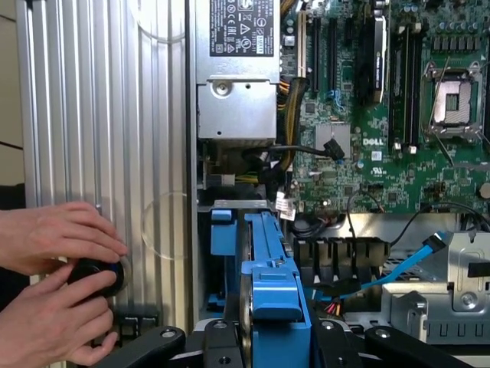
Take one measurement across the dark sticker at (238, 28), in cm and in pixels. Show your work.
Real size ≈ 5.0 cm
Edges: (210, 28), (273, 28)
Apparent size = 273 − 210 = 63 px
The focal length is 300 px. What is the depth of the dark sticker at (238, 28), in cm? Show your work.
Distance from the camera = focal length × real size ÷ apparent size = 300 × 5.0 ÷ 63 = 23.8 cm
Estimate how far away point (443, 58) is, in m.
0.38
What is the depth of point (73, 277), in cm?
35.9
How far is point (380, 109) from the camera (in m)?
0.39
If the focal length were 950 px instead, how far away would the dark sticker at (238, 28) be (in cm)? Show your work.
Distance from the camera = focal length × real size ÷ apparent size = 950 × 5.0 ÷ 63 = 75.4 cm
